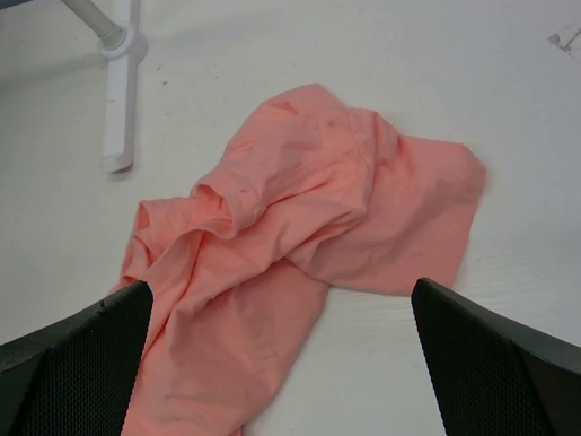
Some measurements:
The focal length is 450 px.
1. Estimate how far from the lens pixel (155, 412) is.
Around 38.1 centimeters.
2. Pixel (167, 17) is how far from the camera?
Around 58.6 centimeters.
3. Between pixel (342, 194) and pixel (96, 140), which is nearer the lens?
Pixel (342, 194).
